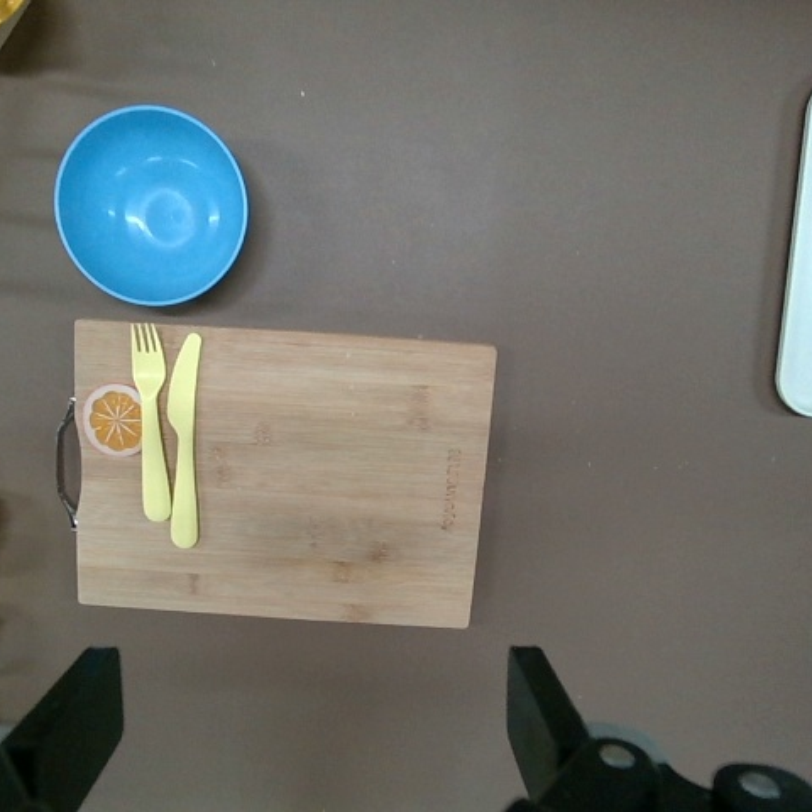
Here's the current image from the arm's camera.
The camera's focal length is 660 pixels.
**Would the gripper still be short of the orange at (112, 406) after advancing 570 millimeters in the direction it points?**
No.

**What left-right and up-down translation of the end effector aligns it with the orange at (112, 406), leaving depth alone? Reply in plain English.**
The horizontal and vertical correction to target the orange at (112, 406) is 182 millimeters to the left and 37 millimeters up.

